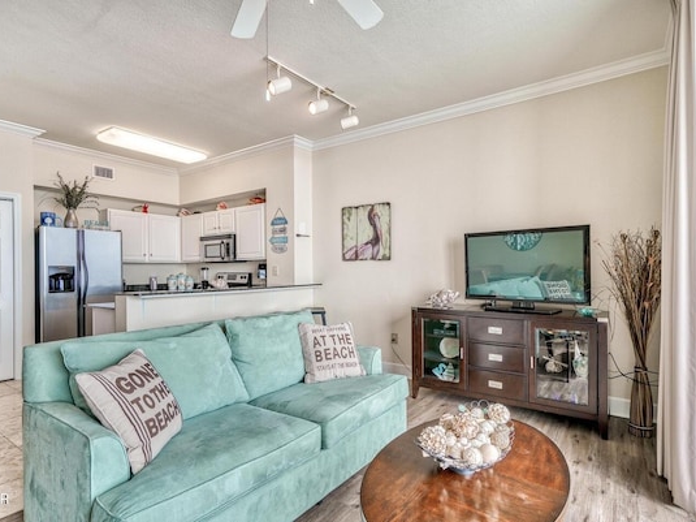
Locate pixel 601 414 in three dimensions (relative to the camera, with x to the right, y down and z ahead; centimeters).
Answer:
(176, 106, 275)

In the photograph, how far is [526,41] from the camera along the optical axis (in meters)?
2.74

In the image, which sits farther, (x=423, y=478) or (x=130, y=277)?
(x=130, y=277)

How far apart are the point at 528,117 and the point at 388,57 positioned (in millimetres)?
1461

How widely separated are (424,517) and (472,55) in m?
2.94

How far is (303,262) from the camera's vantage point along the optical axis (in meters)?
4.81

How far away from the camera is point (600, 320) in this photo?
276cm

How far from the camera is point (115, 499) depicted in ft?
4.31

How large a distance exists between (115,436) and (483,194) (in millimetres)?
3406

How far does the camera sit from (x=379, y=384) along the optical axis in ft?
8.15

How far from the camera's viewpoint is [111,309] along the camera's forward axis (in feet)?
10.1

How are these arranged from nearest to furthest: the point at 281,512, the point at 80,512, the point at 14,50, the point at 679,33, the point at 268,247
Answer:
the point at 80,512 → the point at 281,512 → the point at 679,33 → the point at 14,50 → the point at 268,247

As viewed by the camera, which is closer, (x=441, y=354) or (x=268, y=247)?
(x=441, y=354)

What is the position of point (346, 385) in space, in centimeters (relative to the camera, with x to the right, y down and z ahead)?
(-1, 79, 246)

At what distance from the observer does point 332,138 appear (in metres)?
4.69

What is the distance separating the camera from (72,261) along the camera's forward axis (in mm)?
4492

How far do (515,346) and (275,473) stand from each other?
217cm

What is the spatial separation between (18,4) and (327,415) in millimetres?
2942

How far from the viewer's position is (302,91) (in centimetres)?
345

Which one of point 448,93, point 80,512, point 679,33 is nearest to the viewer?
point 80,512

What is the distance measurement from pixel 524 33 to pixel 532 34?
0.20ft

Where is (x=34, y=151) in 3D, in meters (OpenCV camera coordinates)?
(-3.74, -1.30, 4.58)

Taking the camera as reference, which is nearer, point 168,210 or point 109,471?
point 109,471
